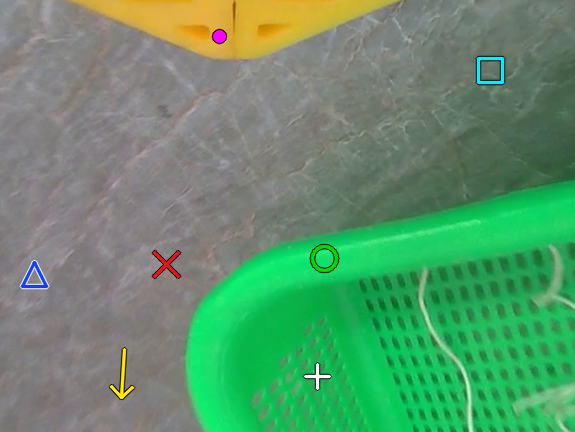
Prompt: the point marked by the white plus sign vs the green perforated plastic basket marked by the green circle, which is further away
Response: point marked by the white plus sign

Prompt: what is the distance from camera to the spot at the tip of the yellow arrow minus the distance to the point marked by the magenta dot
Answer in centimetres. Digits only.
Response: 28.4

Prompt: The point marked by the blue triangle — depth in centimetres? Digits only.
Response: 34.2

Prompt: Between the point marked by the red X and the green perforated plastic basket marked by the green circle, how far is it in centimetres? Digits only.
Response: 16.8

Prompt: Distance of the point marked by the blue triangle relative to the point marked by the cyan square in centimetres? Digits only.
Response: 30.1

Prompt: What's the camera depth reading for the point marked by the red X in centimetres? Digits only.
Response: 30.3

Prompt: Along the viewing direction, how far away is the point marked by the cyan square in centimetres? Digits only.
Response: 21.4

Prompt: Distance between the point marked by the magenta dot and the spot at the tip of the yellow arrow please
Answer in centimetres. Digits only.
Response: 34.4

